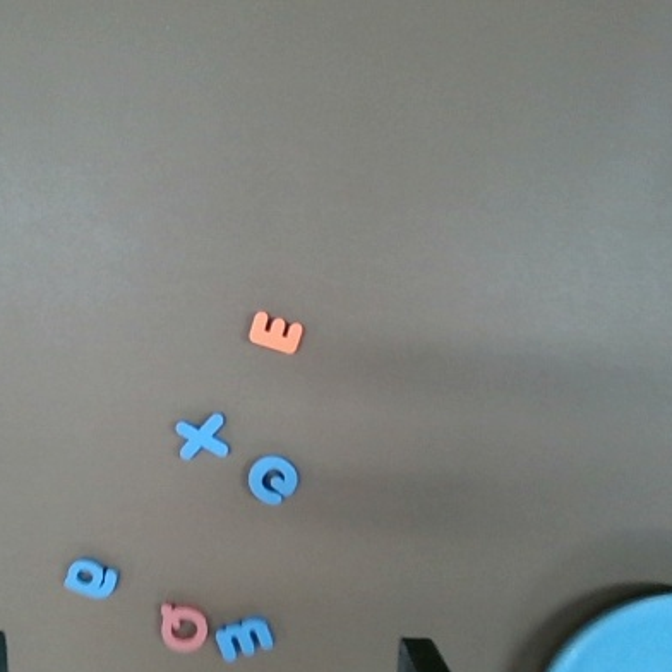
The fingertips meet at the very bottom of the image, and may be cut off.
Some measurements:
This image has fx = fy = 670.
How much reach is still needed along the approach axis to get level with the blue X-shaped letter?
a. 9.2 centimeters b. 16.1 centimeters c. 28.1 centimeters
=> c
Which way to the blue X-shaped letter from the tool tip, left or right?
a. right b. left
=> b
